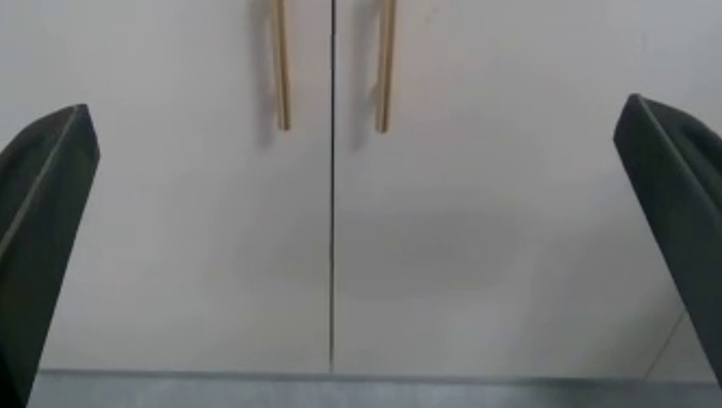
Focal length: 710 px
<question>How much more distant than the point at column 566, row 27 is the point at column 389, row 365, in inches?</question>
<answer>16.4</answer>
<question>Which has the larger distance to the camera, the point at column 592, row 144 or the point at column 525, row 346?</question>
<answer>point at column 525, row 346</answer>
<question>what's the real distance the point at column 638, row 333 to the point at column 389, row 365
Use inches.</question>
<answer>12.6</answer>
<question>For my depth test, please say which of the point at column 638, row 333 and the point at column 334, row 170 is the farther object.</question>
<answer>point at column 638, row 333</answer>
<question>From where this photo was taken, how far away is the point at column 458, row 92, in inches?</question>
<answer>24.0</answer>
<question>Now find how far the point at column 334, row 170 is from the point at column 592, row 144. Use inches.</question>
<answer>9.4</answer>
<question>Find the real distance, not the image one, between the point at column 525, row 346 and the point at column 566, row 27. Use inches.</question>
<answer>19.8</answer>
